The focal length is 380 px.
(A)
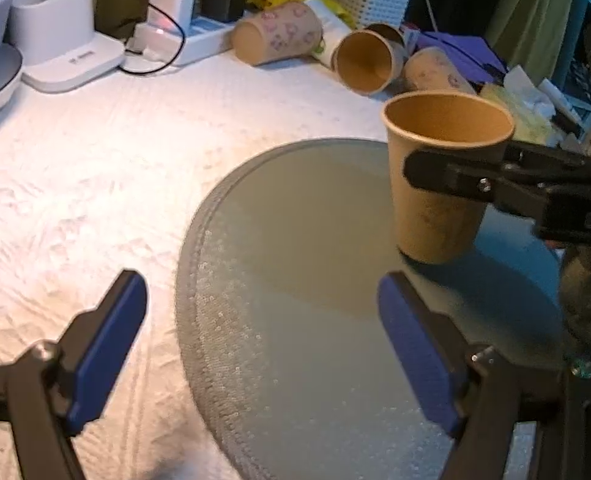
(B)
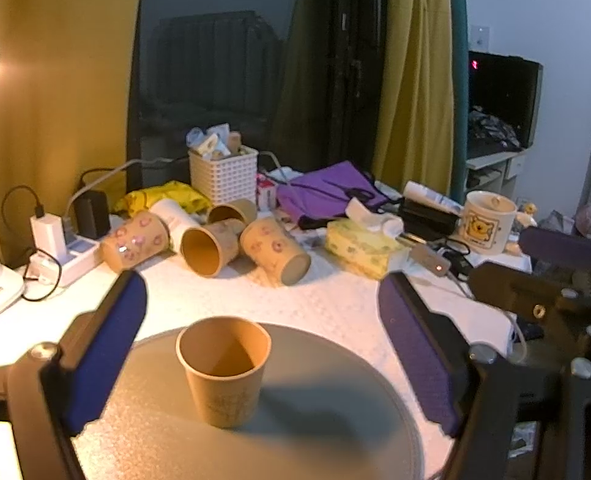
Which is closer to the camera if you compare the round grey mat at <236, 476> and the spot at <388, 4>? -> the round grey mat at <236, 476>
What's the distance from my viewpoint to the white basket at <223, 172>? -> approx. 0.619 meters
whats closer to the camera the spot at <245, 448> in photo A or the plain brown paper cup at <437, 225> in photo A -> the spot at <245, 448> in photo A
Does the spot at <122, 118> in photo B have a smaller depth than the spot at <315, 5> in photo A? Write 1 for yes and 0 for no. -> 0
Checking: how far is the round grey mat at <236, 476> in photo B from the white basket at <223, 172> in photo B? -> approx. 0.484 meters
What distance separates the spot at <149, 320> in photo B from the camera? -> approx. 0.412 meters
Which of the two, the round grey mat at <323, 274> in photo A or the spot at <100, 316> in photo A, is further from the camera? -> the round grey mat at <323, 274> in photo A
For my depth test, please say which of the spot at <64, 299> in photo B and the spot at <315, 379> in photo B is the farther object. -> the spot at <64, 299> in photo B
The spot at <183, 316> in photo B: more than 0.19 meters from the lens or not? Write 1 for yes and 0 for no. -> 1
